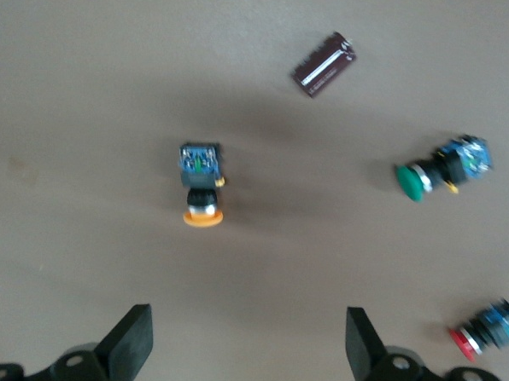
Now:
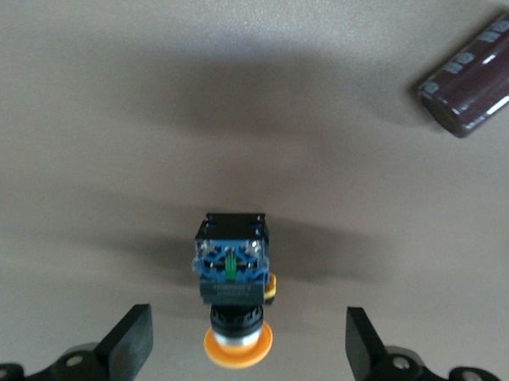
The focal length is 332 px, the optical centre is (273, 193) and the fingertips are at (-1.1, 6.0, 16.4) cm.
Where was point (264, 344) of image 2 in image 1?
[217, 217]
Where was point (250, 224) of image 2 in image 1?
[209, 145]
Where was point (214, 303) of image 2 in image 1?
[189, 187]
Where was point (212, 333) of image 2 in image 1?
[187, 208]
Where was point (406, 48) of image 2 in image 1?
[287, 54]
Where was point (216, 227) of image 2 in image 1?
[191, 144]
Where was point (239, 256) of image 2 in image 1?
[202, 159]
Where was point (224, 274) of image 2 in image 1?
[194, 169]
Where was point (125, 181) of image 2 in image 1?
[143, 122]
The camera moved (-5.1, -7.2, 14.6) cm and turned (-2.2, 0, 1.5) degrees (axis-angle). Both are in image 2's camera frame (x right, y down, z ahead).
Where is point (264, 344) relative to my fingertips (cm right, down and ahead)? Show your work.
Same point in image 1: (217, 217)
Lens distortion: small
Without the rotation = (217, 217) rotated by (2.2, 0, -1.5) degrees = (218, 206)
Shift in y = 206 - 344 = -138 px
Pixels from centre = 206 - 193 = 13 px
Depth = (focal length * move down - pixels from centre * move ahead) / shift = (332 * (-7.2) - 13 * 14.6) / (-138) = (-2390.4 - 189.8) / (-138) = -2580.2 / (-138) = 18.7 cm
Right of the camera = (x - centre x) * depth / focal length = (264 - 273) * 18.7 / 332 = -0.5 cm
Down from the camera = (y - centre y) * depth / focal length = (344 - 193) * 18.7 / 332 = 8.5 cm
From the fingertips = (right, down, depth) - fingertips = (-0.5, 8.5, 18.7) - (-1.1, 6.0, 16.4) = (0.6, 2.5, 2.3) cm
Between the fingers? no
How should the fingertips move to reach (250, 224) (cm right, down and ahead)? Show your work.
Same point in image 1: (209, 145)
Lens distortion: small
Without the rotation = (209, 145) rotated by (2.2, 0, -1.5) degrees = (207, 134)
Shift in y = 134 - 224 = -90 px
Pixels from centre = 134 - 193 = -59 px
Depth = (focal length * move down - pixels from centre * move ahead) / shift = (332 * (-7.2) - (-59) * 14.6) / (-90) = (-2390.4 - (-861.4)) / (-90) = -1529 / (-90) = 17.0 cm
Right of the camera = (x - centre x) * depth / focal length = (250 - 273) * 17.0 / 332 = -1.2 cm
Down from the camera = (y - centre y) * depth / focal length = (224 - 193) * 17.0 / 332 = 1.6 cm
From the fingertips = (right, down, depth) - fingertips = (-1.2, 1.6, 17.0) - (-1.1, 6.0, 16.4) = (-0.1, -4.4, 0.6) cm
Between the fingers? no
